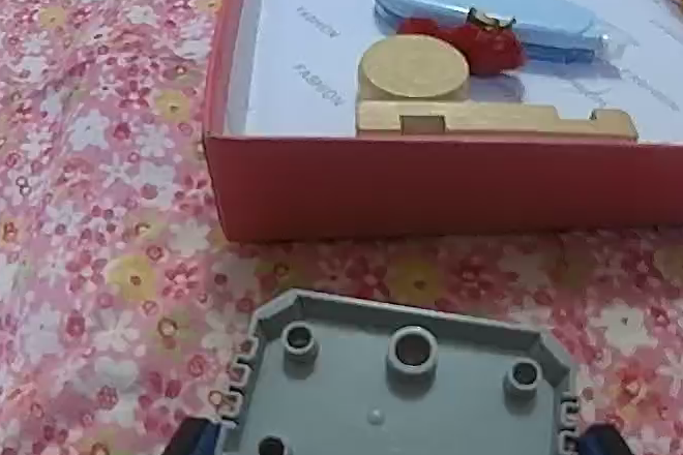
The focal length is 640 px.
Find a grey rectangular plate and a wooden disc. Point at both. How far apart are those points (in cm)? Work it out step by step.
Grey rectangular plate: at (401, 419), depth ≈ 12.0 cm
Wooden disc: at (411, 73), depth ≈ 16.8 cm
Gap across the image ≈ 8.2 cm
Depth gap = 16.8 − 12.0 = 4.8 cm
Total distance = √(gap across the image² + depth gap²) = √(8.2² + 4.8²) = 9.5 cm
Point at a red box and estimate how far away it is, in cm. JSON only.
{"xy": [607, 192], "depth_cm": 14.1}
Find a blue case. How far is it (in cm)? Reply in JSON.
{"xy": [487, 1], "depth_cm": 18.9}
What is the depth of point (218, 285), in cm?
14.1
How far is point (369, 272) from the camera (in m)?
0.145
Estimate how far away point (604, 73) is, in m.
0.194
